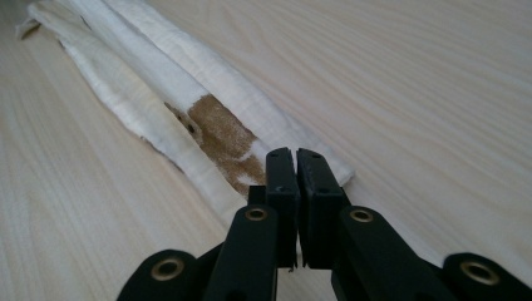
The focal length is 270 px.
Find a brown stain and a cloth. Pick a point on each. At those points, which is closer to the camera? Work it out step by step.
Brown stain: pixel (222, 136), depth ≈ 14.3 cm
Cloth: pixel (180, 97), depth ≈ 16.5 cm
Depths: 14.3 < 16.5
Answer: brown stain
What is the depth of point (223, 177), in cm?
14.7
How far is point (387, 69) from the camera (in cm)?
20.2
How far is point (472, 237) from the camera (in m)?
0.138
